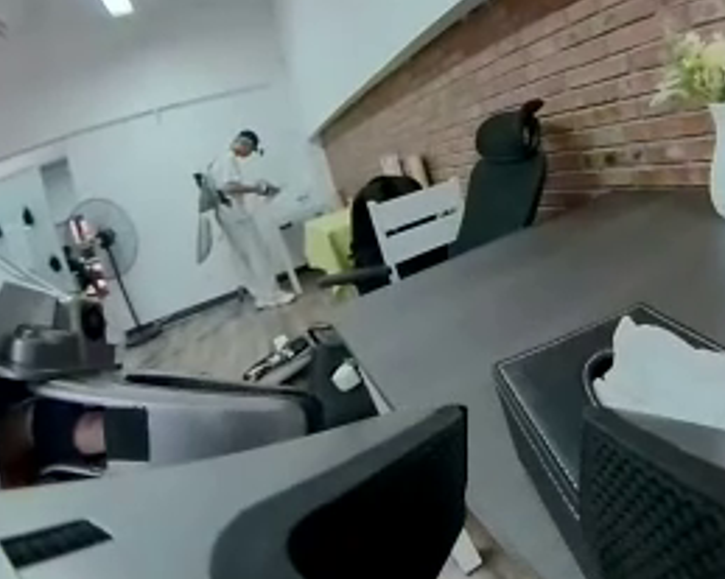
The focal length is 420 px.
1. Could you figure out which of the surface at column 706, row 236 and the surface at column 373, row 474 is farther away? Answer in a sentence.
When the surface at column 706, row 236 and the surface at column 373, row 474 are compared by camera distance, the farther is the surface at column 706, row 236.
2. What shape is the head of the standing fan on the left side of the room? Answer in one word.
Round
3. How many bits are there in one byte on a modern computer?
There are eight bits in one byte.
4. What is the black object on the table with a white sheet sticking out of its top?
It is a tissue box.
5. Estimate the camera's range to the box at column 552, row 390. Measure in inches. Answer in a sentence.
From where the picture was taken, the box at column 552, row 390 is about 9.0 in away.
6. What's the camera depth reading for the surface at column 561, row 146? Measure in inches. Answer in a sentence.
Along the camera's viewing axis, the surface at column 561, row 146 is 44.1 in out.
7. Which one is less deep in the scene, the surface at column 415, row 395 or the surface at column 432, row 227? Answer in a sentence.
Between the surface at column 432, row 227 and the surface at column 415, row 395, the nearer to the camera turns out to be the surface at column 415, row 395.
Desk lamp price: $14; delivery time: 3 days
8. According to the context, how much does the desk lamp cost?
The desk lamp costs $14.
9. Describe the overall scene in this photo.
The photo shows a tilted view of a room with a dark table, several chairs and a brick-patterned wall. In the background, a person in light clothing and a dark cap stands near a white wall. Part of a gripper shows at the edge of the view.
